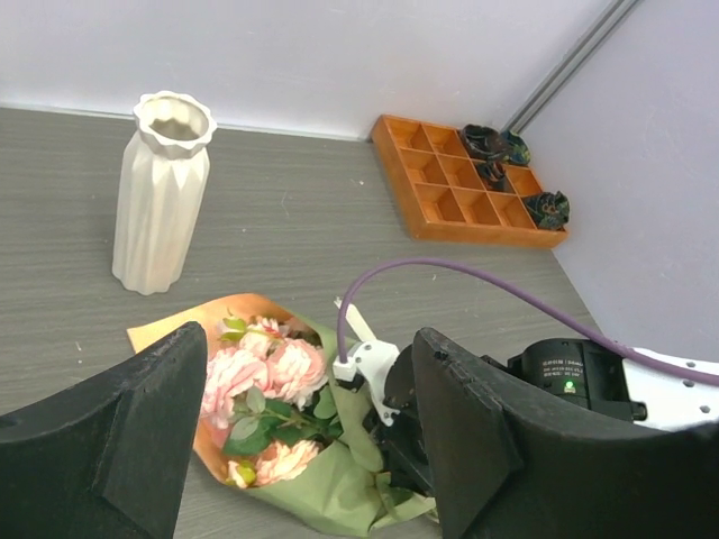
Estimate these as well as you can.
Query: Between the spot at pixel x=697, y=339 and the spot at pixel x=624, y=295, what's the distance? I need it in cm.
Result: Straight line: 13.2 cm.
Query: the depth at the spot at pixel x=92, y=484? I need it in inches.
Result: Estimated at 2.7 in.
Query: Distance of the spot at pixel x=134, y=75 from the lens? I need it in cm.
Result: Around 67.6 cm.
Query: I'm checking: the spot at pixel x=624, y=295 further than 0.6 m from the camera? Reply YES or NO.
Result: YES
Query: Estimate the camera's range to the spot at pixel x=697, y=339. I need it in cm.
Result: 81.0 cm, roughly.
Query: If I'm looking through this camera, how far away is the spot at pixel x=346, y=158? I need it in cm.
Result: The camera is 88.2 cm from the spot at pixel x=346, y=158.
